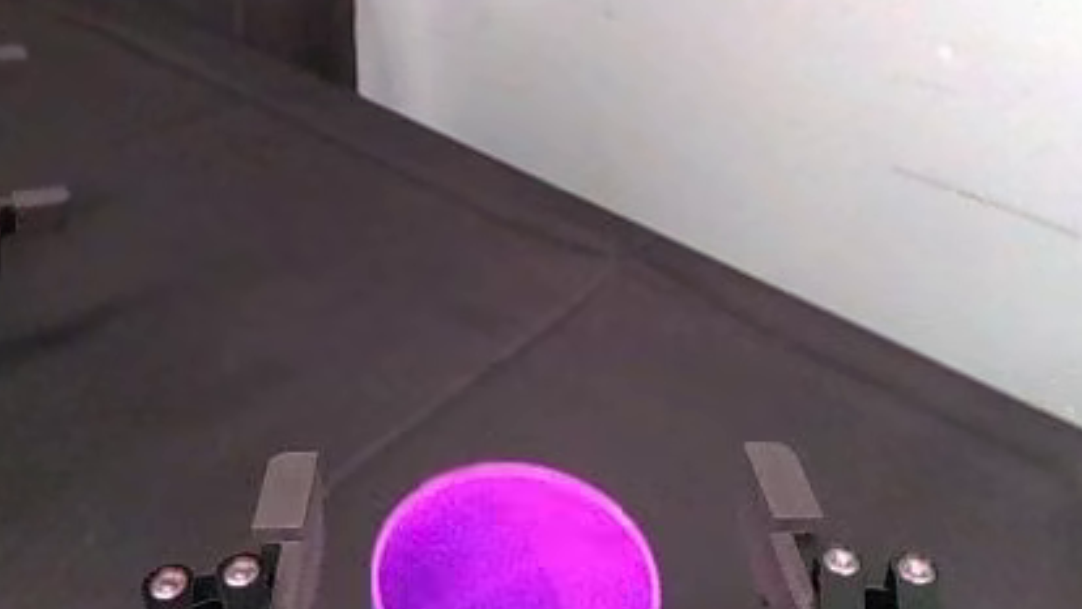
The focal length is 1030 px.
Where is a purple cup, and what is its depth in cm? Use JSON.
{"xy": [516, 578], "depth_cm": 26.0}
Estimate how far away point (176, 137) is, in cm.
59.8
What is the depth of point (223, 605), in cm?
14.8
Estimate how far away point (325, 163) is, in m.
0.578
